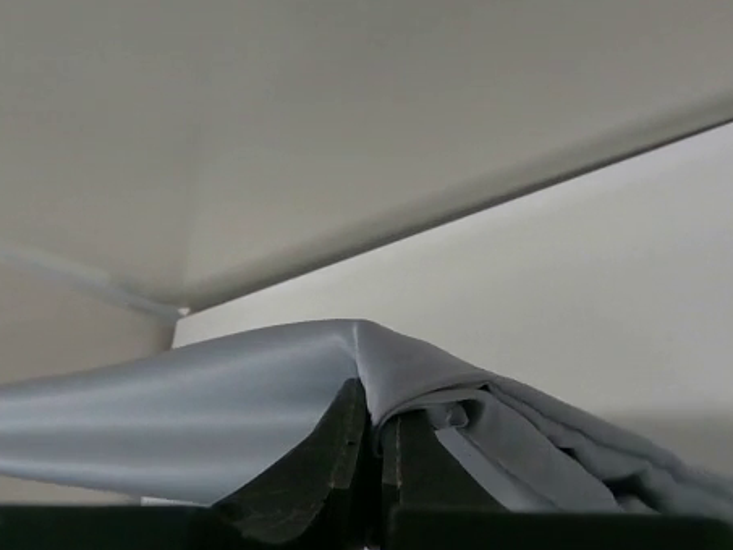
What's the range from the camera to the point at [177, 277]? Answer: About 33.1 inches
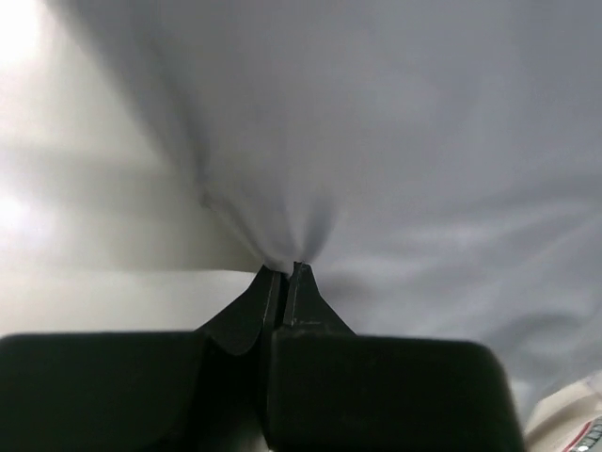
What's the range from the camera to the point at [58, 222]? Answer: About 4.2 inches
